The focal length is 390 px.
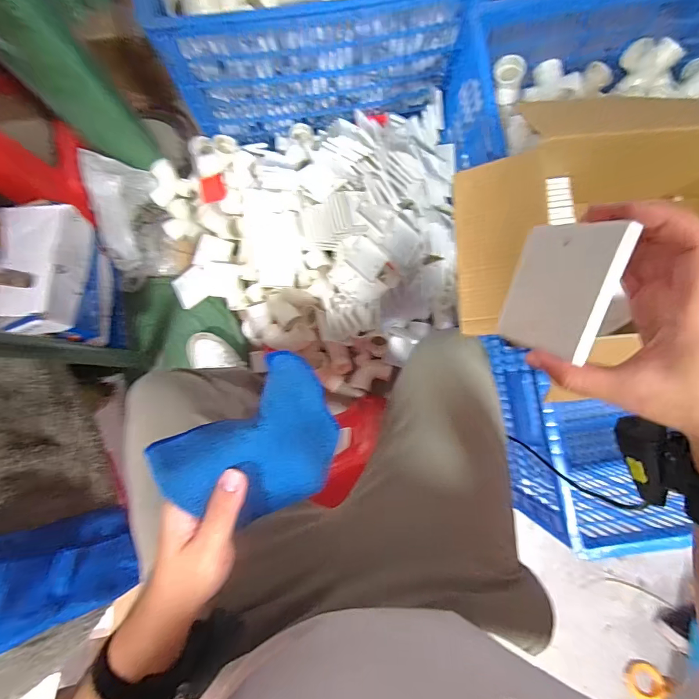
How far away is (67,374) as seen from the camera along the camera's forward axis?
2.646 ft

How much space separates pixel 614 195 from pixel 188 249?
0.97 metres

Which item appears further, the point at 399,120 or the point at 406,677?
the point at 399,120

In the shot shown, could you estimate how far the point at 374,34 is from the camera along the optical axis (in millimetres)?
765

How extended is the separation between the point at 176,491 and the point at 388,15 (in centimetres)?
89.7

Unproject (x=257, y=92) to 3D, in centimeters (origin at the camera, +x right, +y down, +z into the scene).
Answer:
(-20.2, -56.5, 85.7)

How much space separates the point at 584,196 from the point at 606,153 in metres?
0.08

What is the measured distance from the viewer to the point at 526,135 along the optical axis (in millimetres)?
767

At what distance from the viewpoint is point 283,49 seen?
29.82 inches

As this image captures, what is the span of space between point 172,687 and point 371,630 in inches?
6.62

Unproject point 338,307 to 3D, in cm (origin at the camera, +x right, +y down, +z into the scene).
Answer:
(-2.6, -9.6, 88.8)

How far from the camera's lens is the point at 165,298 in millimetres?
1005

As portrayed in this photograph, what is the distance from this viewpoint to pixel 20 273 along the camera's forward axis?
2.374 feet

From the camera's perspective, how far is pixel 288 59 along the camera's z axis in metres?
0.78

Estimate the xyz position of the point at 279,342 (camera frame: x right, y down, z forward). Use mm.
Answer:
(-166, -17, 929)

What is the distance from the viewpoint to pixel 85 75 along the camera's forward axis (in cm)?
77.8

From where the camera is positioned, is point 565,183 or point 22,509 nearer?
point 565,183

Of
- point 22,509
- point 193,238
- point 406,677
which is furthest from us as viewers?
point 193,238

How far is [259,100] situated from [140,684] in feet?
3.32

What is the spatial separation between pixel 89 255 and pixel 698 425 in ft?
3.21

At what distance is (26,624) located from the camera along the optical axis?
0.57 meters

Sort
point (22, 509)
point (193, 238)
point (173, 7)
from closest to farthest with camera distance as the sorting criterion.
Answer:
point (22, 509)
point (173, 7)
point (193, 238)

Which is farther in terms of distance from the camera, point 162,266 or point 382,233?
point 162,266
